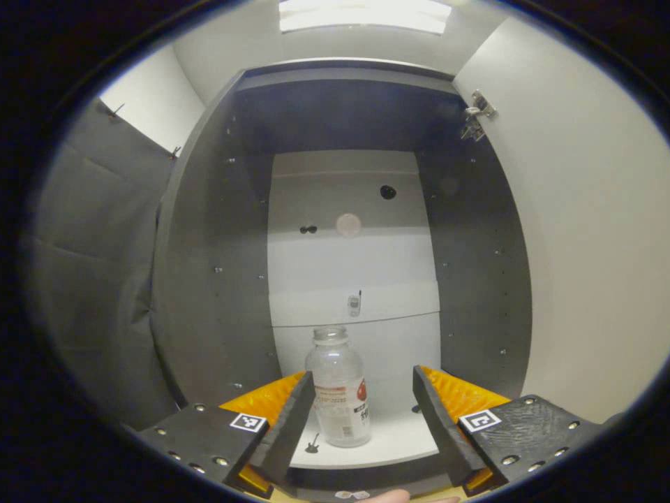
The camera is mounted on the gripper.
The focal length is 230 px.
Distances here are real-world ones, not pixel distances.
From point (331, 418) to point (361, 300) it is 275 mm.
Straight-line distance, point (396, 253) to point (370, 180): 199 mm.
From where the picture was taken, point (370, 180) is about 487 mm away.
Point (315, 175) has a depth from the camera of 478 mm.
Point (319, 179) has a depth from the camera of 477 mm.
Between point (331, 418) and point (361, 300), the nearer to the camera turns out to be point (331, 418).
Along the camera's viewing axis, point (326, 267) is 448 mm out.
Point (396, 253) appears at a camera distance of 462 mm.
